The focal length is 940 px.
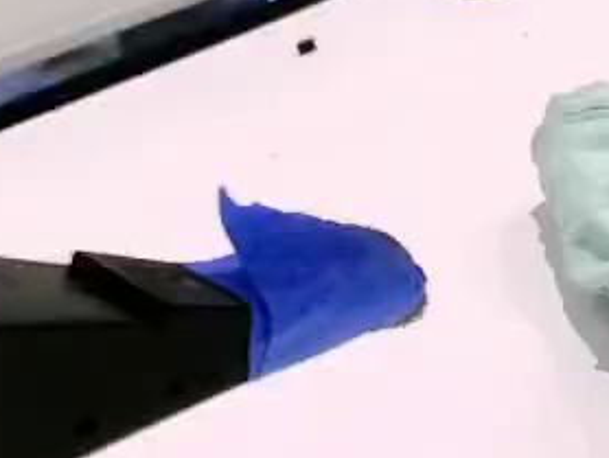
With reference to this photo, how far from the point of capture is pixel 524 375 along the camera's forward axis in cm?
17.3

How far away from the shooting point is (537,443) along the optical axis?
0.150 meters

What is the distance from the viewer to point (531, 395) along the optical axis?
0.165 m

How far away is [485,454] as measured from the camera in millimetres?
154

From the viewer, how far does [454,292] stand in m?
0.223

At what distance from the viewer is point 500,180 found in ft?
0.948

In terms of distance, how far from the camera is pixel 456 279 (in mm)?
229

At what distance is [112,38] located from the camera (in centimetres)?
90.0
